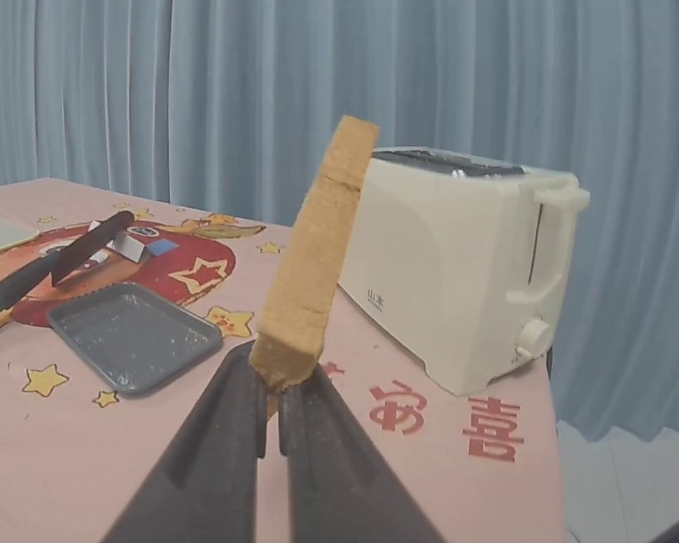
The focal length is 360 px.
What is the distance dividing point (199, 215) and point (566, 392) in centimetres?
121.7

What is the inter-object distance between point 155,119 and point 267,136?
50.2cm

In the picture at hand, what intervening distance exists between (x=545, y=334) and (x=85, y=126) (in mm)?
1907

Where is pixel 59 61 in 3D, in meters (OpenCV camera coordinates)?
(-1.441, -1.010, 1.303)

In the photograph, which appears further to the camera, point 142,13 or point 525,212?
point 142,13

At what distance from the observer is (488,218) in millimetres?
237

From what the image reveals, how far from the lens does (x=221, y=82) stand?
1055mm

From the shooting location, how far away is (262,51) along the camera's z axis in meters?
0.98

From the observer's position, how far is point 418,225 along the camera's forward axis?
0.28 metres

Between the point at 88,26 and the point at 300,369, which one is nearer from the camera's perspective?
the point at 300,369

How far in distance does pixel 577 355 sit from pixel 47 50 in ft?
8.87

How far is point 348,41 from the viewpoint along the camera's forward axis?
0.88m

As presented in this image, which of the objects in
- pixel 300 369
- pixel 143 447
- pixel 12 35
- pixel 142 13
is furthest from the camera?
pixel 12 35

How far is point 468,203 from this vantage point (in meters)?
0.25

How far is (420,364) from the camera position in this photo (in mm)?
321

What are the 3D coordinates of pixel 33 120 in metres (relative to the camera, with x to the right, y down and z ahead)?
(-1.784, -0.787, 1.528)

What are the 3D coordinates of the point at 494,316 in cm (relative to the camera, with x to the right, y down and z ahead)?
(10.9, 3.5, 26.0)

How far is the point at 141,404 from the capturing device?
0.796 ft

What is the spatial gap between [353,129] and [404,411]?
0.23 metres

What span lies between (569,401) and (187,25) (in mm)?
1831

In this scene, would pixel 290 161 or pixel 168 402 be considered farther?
pixel 290 161

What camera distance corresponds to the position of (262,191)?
1184 millimetres

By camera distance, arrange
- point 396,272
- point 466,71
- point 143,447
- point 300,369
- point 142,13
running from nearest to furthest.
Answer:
point 300,369 < point 143,447 < point 396,272 < point 466,71 < point 142,13
